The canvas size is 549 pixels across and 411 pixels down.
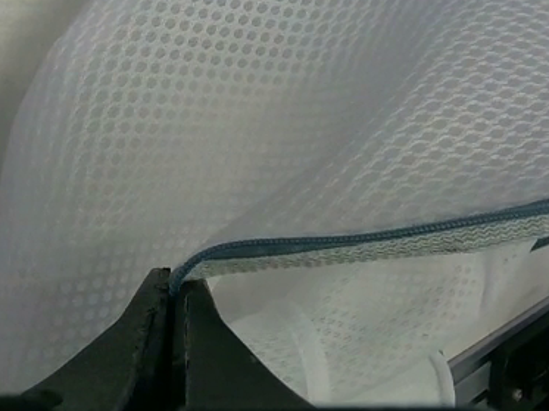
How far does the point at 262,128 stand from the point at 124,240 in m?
0.064

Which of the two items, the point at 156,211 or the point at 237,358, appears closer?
the point at 237,358

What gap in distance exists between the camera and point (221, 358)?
8.9cm

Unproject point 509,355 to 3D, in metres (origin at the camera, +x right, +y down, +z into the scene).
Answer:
(0.171, 0.109, 0.441)

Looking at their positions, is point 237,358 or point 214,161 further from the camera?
point 214,161

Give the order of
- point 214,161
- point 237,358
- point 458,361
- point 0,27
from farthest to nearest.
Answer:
point 458,361 → point 214,161 → point 0,27 → point 237,358

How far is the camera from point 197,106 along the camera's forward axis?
19.2 centimetres

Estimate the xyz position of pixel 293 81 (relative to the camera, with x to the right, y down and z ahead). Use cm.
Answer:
(0.6, -4.4, 20.5)

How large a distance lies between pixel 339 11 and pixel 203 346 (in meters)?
0.147

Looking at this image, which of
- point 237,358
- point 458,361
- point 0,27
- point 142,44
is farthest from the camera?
point 458,361

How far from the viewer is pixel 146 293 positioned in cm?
12.1

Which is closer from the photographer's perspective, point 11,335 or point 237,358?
point 237,358

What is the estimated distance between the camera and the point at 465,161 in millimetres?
164

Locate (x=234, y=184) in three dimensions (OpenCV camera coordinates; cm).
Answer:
(-1.5, -0.7, 20.5)

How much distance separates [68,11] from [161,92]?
1.48 inches

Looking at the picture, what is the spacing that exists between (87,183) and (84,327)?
0.044 meters

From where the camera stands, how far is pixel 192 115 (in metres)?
0.192

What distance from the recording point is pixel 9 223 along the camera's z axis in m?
0.163

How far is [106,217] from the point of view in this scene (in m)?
0.177

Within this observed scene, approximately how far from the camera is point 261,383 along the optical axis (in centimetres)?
8.0

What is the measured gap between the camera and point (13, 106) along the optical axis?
0.159 meters

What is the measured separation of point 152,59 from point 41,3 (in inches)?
1.46

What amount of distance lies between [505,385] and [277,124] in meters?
0.327
